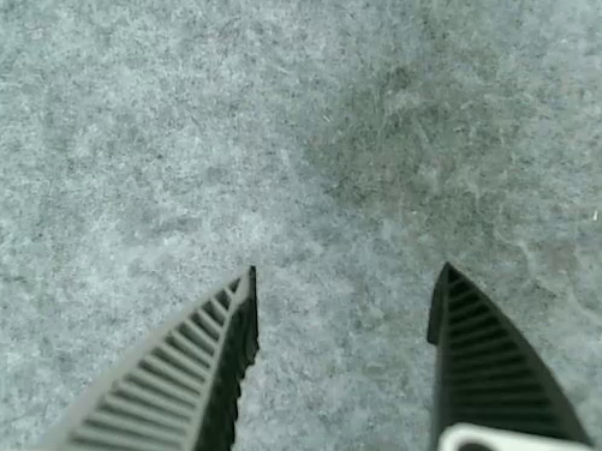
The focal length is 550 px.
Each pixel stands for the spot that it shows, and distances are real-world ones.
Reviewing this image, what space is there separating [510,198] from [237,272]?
9.1cm

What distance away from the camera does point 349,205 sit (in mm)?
176

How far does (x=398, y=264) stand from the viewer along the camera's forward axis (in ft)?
0.58

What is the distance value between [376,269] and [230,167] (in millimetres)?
58

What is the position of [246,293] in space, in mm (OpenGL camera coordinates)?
(-12, -15, -122)

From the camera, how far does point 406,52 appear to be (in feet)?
0.57

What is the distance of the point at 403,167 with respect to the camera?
0.17 metres

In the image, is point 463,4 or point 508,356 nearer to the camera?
point 508,356

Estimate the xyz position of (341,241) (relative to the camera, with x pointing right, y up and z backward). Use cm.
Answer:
(1.3, -0.5, -17.7)

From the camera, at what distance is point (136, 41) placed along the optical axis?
0.17m

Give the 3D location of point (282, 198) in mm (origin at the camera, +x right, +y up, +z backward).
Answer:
(-6, 9, -176)

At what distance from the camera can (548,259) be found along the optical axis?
0.18 m

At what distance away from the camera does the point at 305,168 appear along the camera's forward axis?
176 mm

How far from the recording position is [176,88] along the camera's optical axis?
17.5 cm

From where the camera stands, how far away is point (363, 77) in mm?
174

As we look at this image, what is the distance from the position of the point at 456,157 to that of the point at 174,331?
0.359 feet

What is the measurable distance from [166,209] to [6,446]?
96 millimetres

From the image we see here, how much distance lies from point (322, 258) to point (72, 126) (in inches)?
3.57

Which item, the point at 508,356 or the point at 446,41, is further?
the point at 446,41

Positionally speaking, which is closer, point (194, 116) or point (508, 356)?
point (508, 356)

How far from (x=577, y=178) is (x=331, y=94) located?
0.274ft
